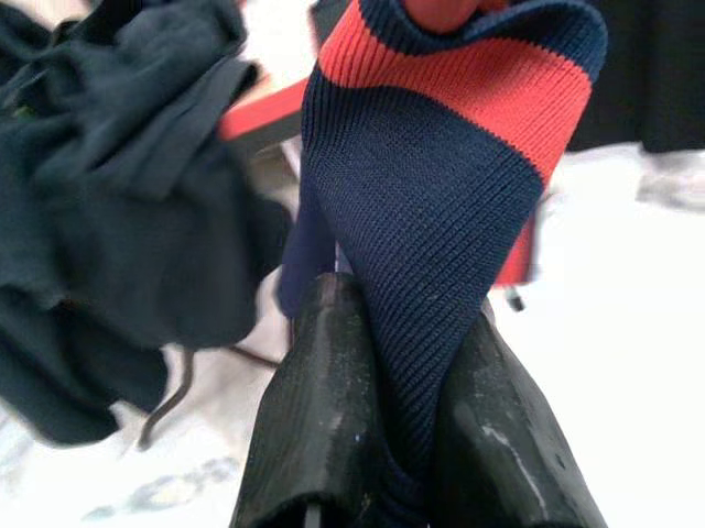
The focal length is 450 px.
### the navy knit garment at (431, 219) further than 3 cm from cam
Yes

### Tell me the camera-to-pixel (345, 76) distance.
Roughly 7.0 cm from the viewpoint.

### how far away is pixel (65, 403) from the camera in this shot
The camera is 39.2 cm from pixel (65, 403).

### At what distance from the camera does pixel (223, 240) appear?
30.9 cm, roughly.

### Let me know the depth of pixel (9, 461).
It's roughly 108.8 cm from the lens.

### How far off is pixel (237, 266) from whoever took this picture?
Looks like 33.2 cm.

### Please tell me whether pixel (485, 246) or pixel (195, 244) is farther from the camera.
My answer is pixel (195, 244).

